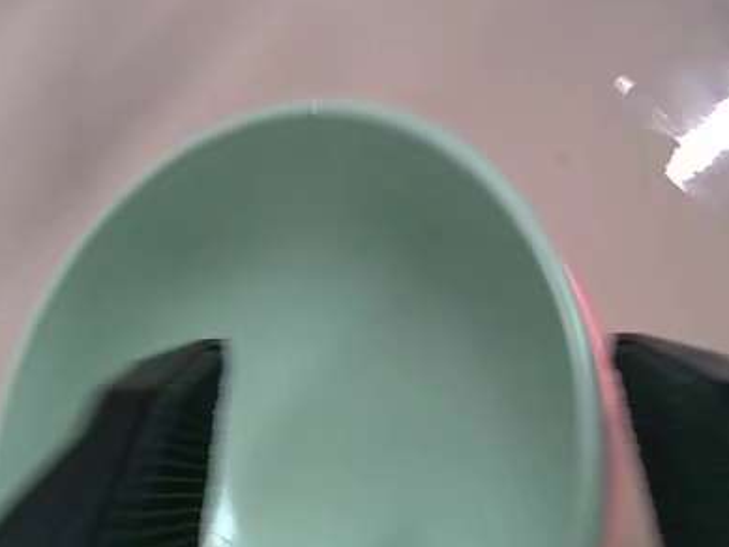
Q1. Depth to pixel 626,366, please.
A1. 3.8 in

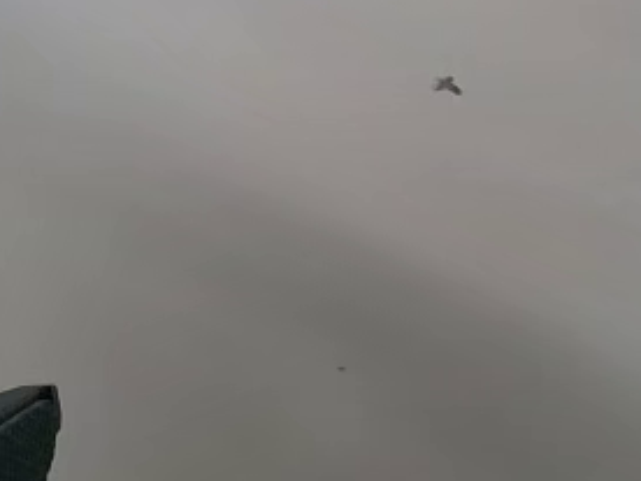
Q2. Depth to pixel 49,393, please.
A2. 3.9 in

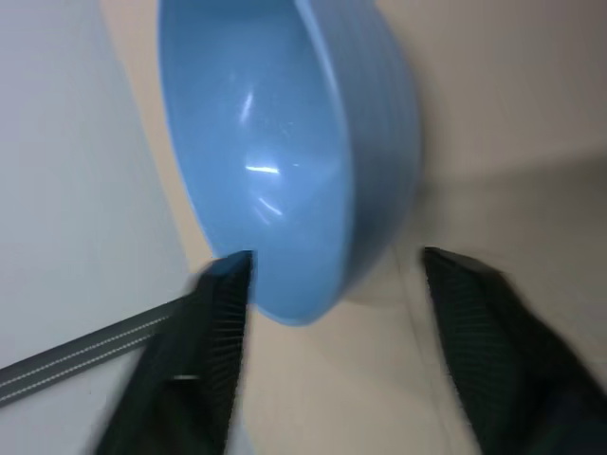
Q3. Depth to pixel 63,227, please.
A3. 23.3 in

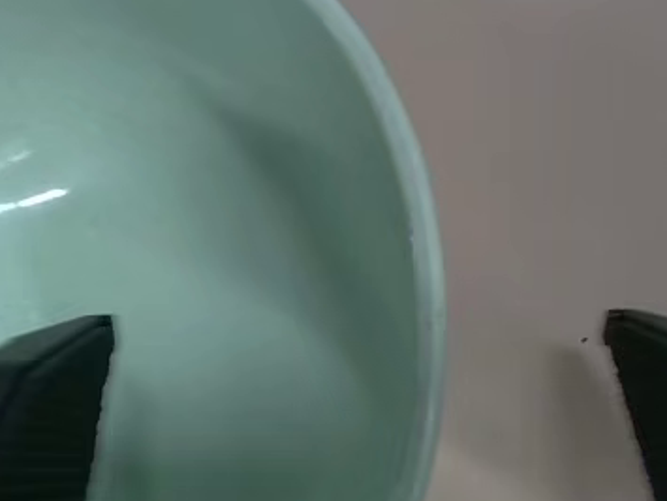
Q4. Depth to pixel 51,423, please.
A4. 3.0 in

